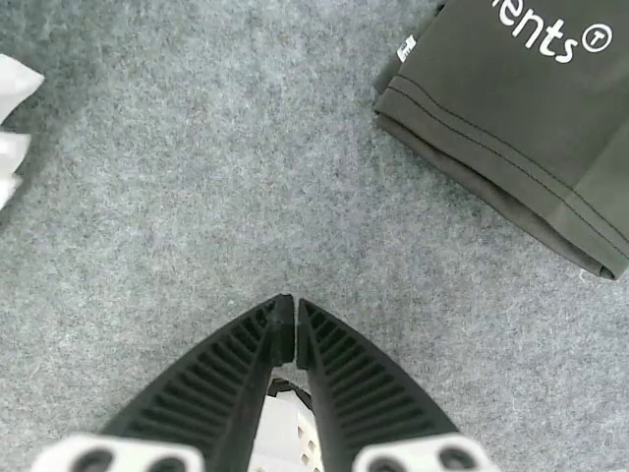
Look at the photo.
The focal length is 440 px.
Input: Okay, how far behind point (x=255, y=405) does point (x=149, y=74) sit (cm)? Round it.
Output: 11 centimetres
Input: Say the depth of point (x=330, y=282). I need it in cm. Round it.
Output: 24 centimetres
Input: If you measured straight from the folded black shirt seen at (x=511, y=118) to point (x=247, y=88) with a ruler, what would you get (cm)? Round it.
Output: 12 centimetres
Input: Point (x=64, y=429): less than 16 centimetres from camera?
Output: no
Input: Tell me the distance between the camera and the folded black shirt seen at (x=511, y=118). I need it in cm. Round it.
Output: 20 centimetres
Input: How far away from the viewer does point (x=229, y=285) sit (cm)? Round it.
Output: 24 centimetres
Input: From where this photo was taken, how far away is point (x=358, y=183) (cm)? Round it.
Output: 23 centimetres
